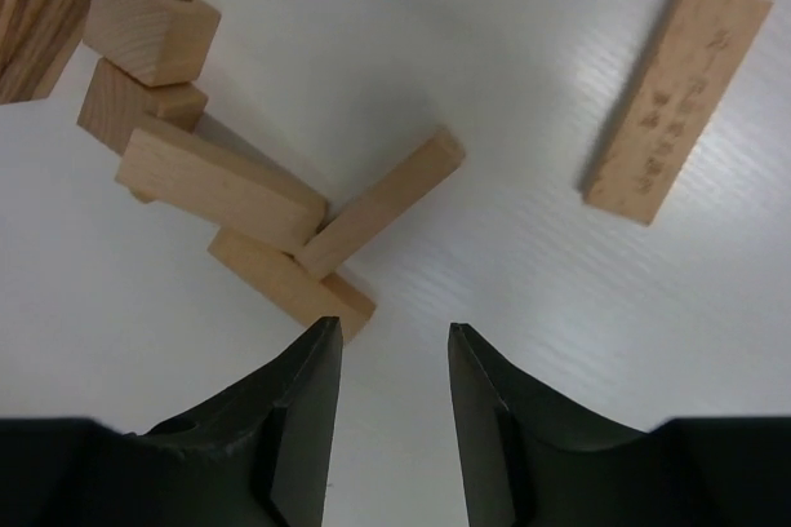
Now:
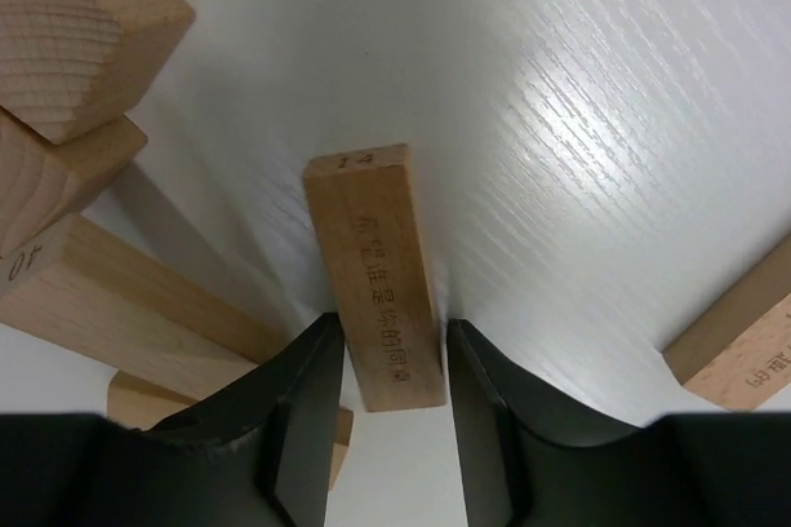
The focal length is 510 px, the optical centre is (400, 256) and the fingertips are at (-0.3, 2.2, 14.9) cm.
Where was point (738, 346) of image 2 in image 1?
[614, 157]
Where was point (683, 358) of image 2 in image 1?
[587, 185]
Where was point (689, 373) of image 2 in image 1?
[588, 190]
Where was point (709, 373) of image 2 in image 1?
[602, 186]
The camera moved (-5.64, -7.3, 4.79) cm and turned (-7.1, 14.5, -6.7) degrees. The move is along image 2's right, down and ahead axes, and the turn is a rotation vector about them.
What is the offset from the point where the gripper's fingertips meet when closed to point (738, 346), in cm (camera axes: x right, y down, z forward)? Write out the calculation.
In image 1: (614, 157)
Lens distortion: small
Corrected for the turn = (614, 157) rotated by (7.1, -14.5, 6.7) degrees = (491, 117)
Shift in x = 491 - 738 = -247 px
Pixels from centre = 491 - 400 = 91 px
Depth = (focal length * move right - pixels from centre * move ahead) / shift = (510 * (-5.64) - 91 * 4.79) / (-247) = (-2876.4 - 435.89) / (-247) = -3312.29 / (-247) = 13.4 cm
Right of the camera = (x - centre x) * depth / focal length = (738 - 400) * 13.4 / 510 = 8.9 cm
Down from the camera = (y - centre y) * depth / focal length = (346 - 256) * 13.4 / 510 = 2.4 cm
From the fingertips = (right, down, depth) - fingertips = (8.9, 2.4, 13.4) - (-0.3, 2.2, 14.9) = (9.2, 0.2, -1.5) cm
Between the fingers? no
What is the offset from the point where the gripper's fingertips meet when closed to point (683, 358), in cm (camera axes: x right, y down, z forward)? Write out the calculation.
In image 1: (587, 185)
Lens distortion: small
Corrected for the turn = (587, 185) rotated by (7.1, -14.5, 6.7) degrees = (463, 140)
Shift in x = 463 - 683 = -220 px
Pixels from centre = 463 - 400 = 63 px
Depth = (focal length * move right - pixels from centre * move ahead) / shift = (510 * (-5.64) - 63 * 4.79) / (-220) = (-2876.4 - 301.77) / (-220) = -3178.17 / (-220) = 14.4 cm
Right of the camera = (x - centre x) * depth / focal length = (683 - 400) * 14.4 / 510 = 8.0 cm
Down from the camera = (y - centre y) * depth / focal length = (358 - 256) * 14.4 / 510 = 2.9 cm
From the fingertips = (right, down, depth) - fingertips = (8.0, 2.9, 14.4) - (-0.3, 2.2, 14.9) = (8.3, 0.7, -0.5) cm
Between the fingers? no
